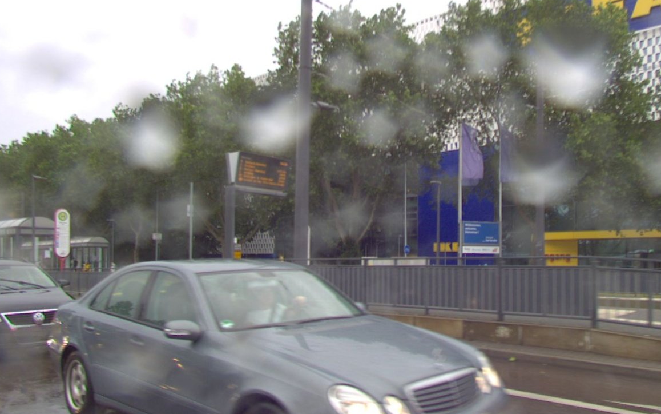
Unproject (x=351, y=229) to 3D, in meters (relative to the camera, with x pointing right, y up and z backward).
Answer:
(1.72, -1.71, -45.14)

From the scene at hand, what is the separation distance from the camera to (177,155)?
164 feet

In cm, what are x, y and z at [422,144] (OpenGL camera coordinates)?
(568, 367, -3486)

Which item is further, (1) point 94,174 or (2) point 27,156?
(2) point 27,156

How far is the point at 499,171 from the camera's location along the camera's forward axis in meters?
38.8

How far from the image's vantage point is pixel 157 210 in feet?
212

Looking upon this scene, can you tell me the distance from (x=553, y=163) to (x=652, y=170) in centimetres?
742

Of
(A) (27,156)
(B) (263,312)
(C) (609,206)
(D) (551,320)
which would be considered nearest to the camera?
(B) (263,312)

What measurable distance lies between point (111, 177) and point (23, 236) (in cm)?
2937

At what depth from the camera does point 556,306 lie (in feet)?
25.5

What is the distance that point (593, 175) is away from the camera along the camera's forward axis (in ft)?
114

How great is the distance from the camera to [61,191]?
65.3 meters

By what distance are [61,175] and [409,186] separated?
43163mm

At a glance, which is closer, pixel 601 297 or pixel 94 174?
pixel 601 297

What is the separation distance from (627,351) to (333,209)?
48.0m

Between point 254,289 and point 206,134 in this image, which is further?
point 206,134

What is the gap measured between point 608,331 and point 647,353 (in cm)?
58

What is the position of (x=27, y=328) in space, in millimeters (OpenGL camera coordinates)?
(-4359, -1723, -8506)

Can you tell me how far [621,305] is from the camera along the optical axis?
282 inches

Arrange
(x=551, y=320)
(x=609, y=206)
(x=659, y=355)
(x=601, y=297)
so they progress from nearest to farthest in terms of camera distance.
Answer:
(x=659, y=355) < (x=601, y=297) < (x=551, y=320) < (x=609, y=206)

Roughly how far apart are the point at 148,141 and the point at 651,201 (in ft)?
156

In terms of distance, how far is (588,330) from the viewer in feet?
24.2

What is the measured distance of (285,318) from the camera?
5186 mm
